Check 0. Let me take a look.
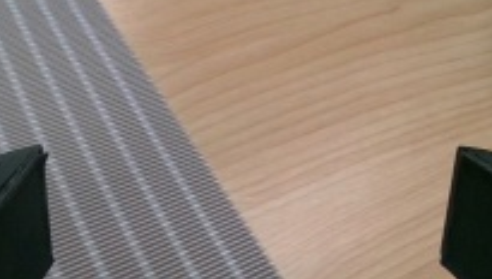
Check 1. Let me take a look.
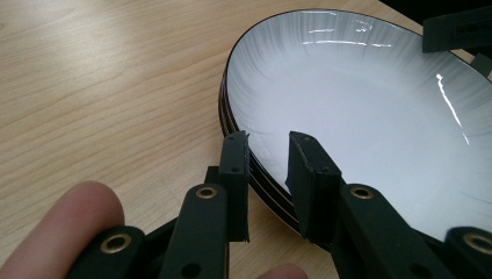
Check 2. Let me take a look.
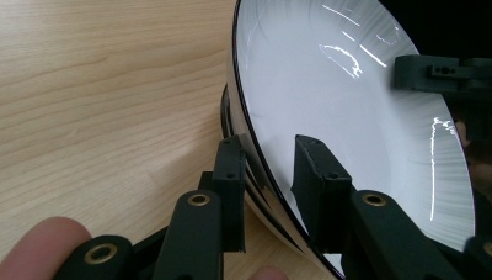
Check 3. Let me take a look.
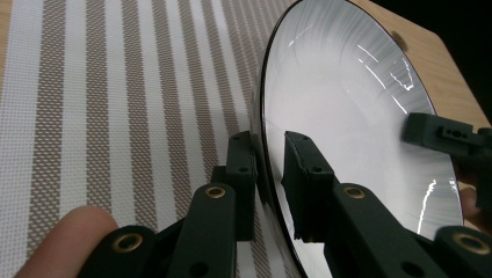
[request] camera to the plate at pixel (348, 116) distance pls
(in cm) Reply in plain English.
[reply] It's roughly 17.6 cm from the lens.
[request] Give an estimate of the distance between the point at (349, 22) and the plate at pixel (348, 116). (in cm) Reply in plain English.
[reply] Close to 6.6 cm.
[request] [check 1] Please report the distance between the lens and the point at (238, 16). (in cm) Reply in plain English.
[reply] It's 25.5 cm away.
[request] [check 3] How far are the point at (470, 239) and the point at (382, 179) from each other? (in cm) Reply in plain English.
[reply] I'd say 12.5 cm.
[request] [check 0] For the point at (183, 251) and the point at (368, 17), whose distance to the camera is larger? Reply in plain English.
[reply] The point at (368, 17) is the more distant one.
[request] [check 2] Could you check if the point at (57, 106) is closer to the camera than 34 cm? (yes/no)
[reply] Yes
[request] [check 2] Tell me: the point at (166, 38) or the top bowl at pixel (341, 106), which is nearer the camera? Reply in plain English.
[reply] The top bowl at pixel (341, 106) is in front.
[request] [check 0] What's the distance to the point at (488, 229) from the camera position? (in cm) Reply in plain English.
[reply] It's about 9.0 cm away.
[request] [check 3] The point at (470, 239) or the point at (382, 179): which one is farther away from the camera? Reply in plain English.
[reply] The point at (382, 179), I'd say.
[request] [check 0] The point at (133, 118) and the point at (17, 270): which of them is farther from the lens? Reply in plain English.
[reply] The point at (133, 118), I'd say.
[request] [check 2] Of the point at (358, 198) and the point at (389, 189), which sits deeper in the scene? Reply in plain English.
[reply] The point at (389, 189) is the more distant one.
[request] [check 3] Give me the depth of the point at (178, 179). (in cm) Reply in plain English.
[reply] Estimated at 15.8 cm.
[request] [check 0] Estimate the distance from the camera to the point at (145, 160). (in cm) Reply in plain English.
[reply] I'd estimate 18.8 cm.
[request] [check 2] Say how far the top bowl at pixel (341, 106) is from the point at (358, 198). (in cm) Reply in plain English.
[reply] They're about 11.6 cm apart.
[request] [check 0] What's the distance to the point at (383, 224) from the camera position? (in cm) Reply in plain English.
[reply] 19.2 cm.
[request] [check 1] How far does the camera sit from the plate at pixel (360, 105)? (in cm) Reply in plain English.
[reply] About 19.0 cm from the camera.
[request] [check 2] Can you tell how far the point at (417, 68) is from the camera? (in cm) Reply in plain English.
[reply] I'd estimate 18.0 cm.
